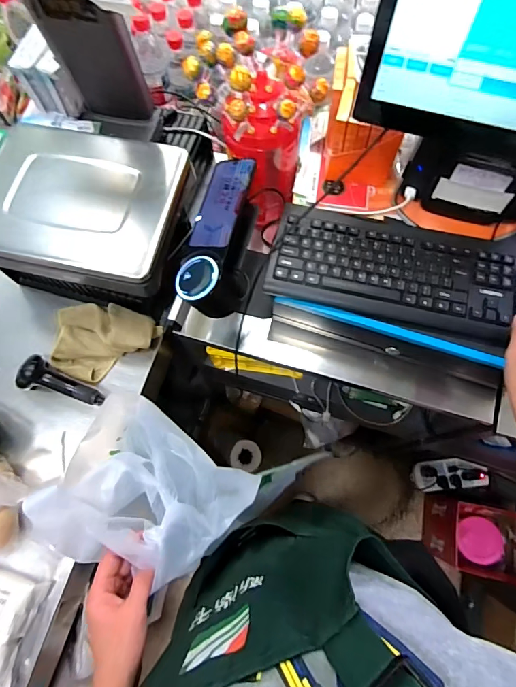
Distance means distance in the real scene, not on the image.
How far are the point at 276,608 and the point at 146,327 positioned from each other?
521 millimetres

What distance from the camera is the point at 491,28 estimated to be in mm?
387

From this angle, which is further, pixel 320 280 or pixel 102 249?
pixel 102 249

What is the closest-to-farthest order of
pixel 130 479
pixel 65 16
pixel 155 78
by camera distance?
pixel 130 479
pixel 65 16
pixel 155 78

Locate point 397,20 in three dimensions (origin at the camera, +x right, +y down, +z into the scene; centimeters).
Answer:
(14.3, -33.1, 40.4)

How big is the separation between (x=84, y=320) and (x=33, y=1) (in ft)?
1.578

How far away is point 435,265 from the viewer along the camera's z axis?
59.8cm

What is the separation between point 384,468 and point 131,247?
1223 millimetres

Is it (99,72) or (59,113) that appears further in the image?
(59,113)

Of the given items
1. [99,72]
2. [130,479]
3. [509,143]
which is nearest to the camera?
[130,479]

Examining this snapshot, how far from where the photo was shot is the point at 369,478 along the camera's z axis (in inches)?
58.49

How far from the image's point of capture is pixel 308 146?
28.15 inches

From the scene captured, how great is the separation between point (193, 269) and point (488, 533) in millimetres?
1170

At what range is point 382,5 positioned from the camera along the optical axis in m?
0.400

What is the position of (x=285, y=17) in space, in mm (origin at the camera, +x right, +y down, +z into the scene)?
(38, -449, 543)

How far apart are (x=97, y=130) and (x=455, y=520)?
1392 millimetres

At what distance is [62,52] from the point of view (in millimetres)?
640

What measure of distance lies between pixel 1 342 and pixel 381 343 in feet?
2.374

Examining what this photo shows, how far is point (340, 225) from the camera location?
0.623 meters

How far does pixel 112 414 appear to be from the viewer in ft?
1.669

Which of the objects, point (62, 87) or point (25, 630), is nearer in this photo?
point (25, 630)

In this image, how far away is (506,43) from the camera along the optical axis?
0.393m

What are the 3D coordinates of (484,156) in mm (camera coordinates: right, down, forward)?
(302, -250, 526)
